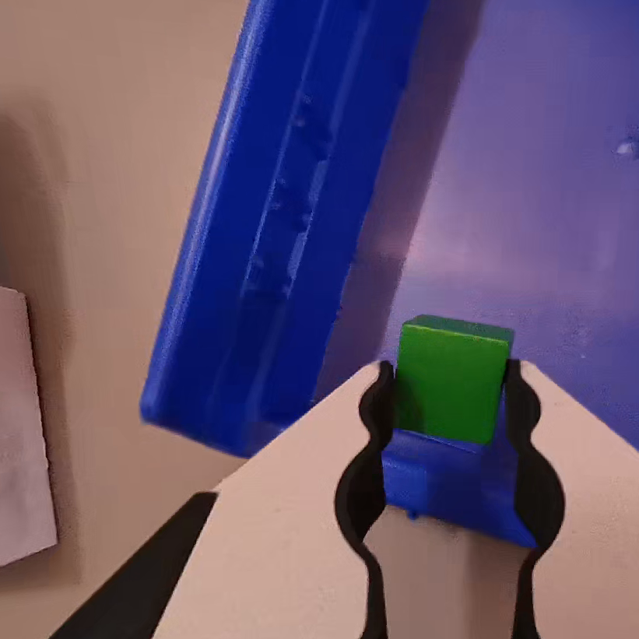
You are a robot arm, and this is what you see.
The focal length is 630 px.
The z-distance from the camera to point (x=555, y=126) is 243 mm.
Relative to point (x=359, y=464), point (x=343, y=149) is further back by 127 mm.
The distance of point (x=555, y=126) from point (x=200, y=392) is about 167 mm.
